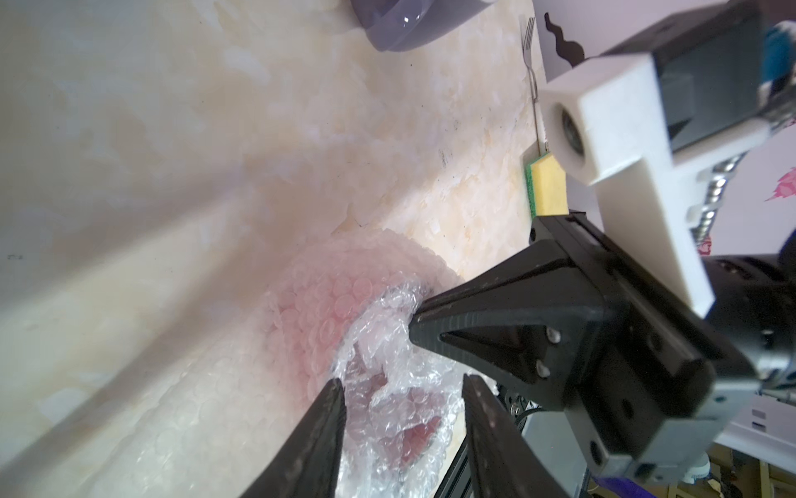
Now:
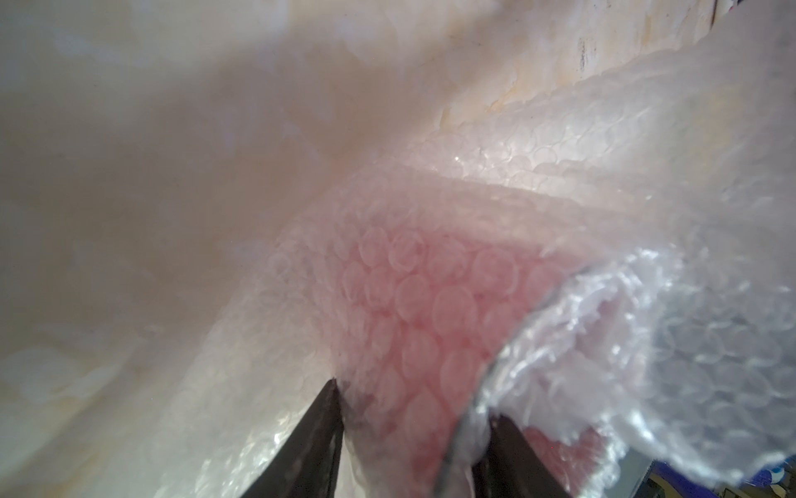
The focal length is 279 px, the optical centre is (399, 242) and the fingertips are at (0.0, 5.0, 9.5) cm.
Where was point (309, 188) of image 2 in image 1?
[259, 264]
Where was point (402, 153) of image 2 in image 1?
[322, 239]
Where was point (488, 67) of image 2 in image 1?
[376, 175]
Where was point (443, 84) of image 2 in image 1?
[346, 189]
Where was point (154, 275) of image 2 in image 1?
[153, 331]
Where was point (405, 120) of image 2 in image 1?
[322, 214]
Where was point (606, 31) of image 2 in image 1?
[457, 142]
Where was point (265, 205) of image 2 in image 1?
[230, 279]
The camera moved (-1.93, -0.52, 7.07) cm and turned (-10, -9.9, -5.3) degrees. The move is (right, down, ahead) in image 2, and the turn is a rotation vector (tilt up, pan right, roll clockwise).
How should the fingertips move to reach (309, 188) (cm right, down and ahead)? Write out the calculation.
Same point in image 1: (259, 264)
Lens distortion: small, but non-square pixels can throw off triangulation
Depth: about 11.0 cm
Right of the camera = (x - centre x) * depth / focal length = (309 - 399) * 11.0 / 279 = -3.5 cm
Down from the camera = (y - centre y) * depth / focal length = (188 - 242) * 11.0 / 279 = -2.1 cm
From the fingertips = (right, down, depth) - fingertips = (-3.5, -2.1, 11.0) - (0.0, 5.0, 9.5) = (-3.5, -7.1, 1.5) cm
Is that point where the fingertips would close? no
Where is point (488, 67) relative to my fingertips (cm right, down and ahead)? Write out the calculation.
Same point in image 1: (376, 175)
Lens distortion: small
Without the rotation = (376, 175) rotated by (10, 9.9, 5.3) degrees = (434, 121)
Shift in x = 434 - 488 = -54 px
Pixels from centre = 434 - 399 = 35 px
Depth = (focal length * move right - pixels from centre * move ahead) / shift = (279 * (-1.93) - 35 * 7.07) / (-54) = (-538.47 - 247.45) / (-54) = -785.92 / (-54) = 14.6 cm
Right of the camera: about 4.6 cm
Down from the camera: about -8.6 cm
From the fingertips = (right, down, depth) - fingertips = (4.6, -8.6, 14.6) - (0.0, 5.0, 9.5) = (4.6, -13.6, 5.1) cm
Is that point where the fingertips would close? no
